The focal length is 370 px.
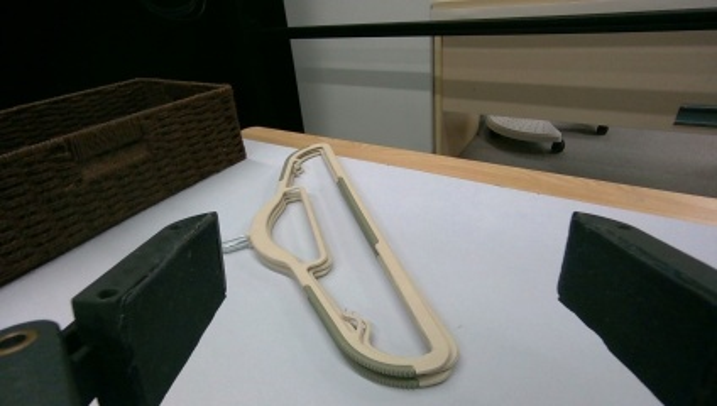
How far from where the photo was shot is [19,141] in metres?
0.56

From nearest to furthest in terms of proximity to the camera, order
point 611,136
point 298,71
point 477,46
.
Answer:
point 477,46 < point 298,71 < point 611,136

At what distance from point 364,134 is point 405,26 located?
69.0 cm

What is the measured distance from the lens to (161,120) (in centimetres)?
47.6

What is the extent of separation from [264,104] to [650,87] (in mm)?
1370

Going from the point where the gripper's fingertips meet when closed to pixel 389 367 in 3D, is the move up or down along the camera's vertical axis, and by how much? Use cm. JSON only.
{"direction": "down", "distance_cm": 10.6}

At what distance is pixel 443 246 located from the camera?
36.3cm

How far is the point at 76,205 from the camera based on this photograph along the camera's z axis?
0.42 m

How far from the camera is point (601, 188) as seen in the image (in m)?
0.45

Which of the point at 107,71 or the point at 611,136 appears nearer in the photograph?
the point at 107,71

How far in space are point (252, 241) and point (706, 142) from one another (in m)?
2.21

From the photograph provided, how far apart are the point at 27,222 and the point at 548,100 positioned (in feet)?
4.78

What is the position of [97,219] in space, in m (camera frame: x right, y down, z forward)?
(-0.312, 0.020, 0.437)

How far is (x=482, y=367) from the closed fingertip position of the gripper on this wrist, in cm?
18.9

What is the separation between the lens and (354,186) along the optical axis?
48.3cm

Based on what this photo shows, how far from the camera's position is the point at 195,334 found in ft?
0.27

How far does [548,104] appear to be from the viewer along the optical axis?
4.369 ft

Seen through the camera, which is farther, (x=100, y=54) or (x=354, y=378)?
(x=100, y=54)

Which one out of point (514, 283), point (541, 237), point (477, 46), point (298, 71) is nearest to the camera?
point (514, 283)

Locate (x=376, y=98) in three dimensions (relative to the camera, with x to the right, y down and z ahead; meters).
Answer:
(0.082, -0.465, 1.648)

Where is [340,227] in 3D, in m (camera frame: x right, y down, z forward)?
(-0.019, 0.027, 0.408)

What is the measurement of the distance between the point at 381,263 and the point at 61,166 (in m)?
0.36

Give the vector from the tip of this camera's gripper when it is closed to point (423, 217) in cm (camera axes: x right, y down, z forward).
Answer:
(6.4, 1.0, 29.5)

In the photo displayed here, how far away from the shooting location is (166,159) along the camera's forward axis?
0.49 metres

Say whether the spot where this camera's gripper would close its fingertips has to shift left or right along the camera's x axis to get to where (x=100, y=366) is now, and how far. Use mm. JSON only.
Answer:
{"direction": "left", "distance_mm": 52}

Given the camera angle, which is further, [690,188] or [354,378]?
[690,188]

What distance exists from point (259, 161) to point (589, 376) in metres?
0.50
